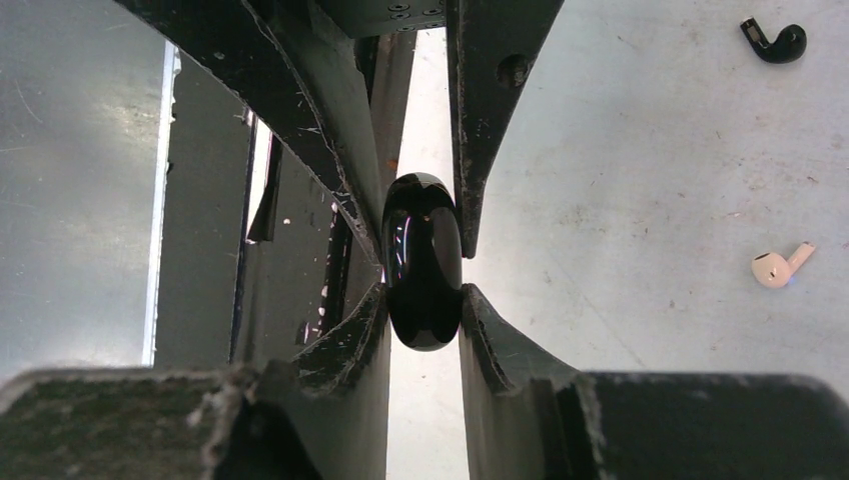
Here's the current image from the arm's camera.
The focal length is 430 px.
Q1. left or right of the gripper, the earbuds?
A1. Right.

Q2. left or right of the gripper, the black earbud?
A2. Right.

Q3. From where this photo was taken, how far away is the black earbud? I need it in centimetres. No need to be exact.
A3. About 21 cm.

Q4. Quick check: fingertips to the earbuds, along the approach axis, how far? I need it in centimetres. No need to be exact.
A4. About 5 cm.

